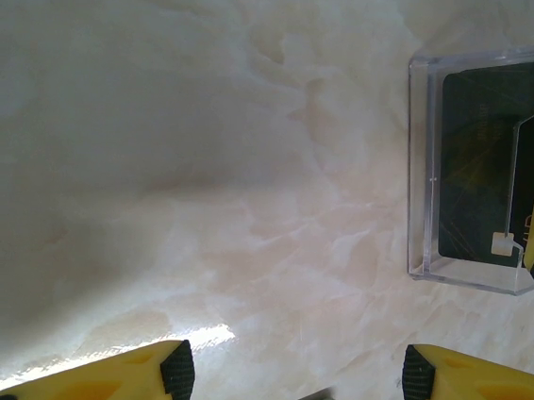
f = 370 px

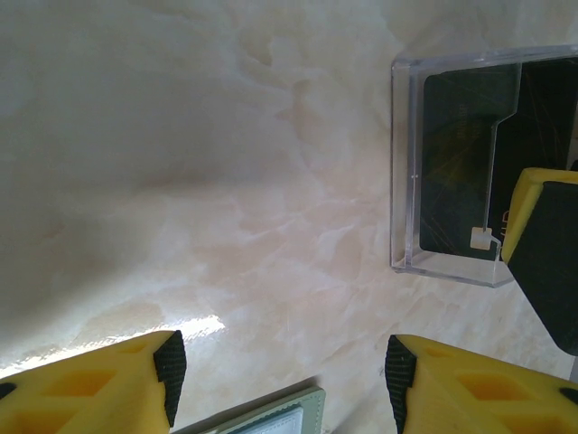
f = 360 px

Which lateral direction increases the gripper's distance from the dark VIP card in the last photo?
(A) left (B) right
A
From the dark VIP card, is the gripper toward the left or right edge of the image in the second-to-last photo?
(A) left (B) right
A
